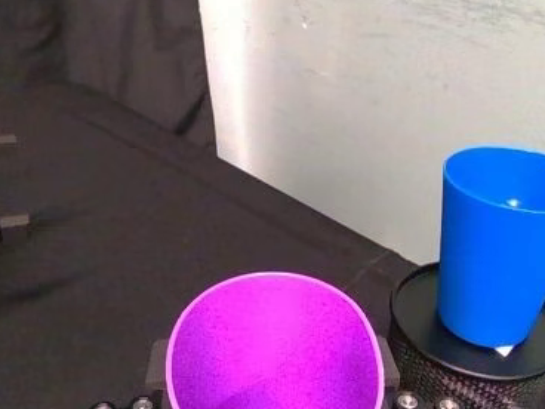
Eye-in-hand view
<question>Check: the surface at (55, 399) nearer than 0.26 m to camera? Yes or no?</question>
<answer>no</answer>
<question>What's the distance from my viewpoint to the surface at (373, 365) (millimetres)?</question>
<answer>approx. 150 mm</answer>
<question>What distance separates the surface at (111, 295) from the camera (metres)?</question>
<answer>approx. 0.456 m</answer>
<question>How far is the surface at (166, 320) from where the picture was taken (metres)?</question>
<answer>approx. 0.435 m</answer>
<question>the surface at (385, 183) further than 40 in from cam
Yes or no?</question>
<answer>no</answer>
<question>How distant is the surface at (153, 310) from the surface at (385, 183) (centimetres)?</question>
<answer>approx. 50.3 cm</answer>
